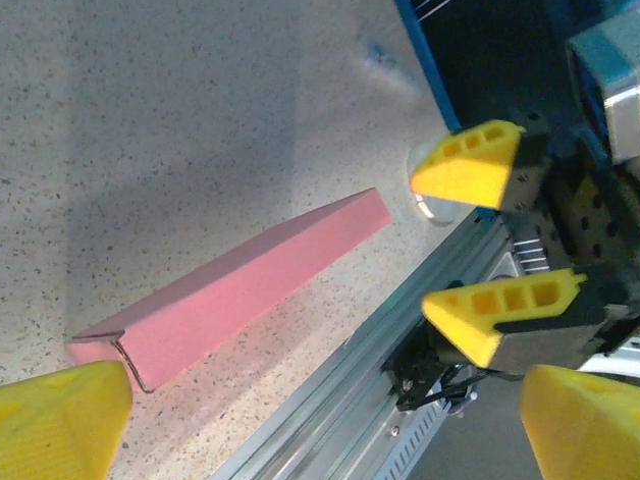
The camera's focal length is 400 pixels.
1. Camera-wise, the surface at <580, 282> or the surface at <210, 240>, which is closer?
The surface at <580, 282>, it seems.
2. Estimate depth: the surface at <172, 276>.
31.3 centimeters, roughly.
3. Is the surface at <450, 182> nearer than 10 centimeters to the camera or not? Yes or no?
no
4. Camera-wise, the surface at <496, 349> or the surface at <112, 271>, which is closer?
The surface at <496, 349>, I think.
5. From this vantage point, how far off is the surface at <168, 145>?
Around 32.9 centimeters.
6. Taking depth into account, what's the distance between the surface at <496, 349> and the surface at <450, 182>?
Roughly 10.5 centimeters in a straight line.
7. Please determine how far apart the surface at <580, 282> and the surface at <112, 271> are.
Roughly 28.4 centimeters.
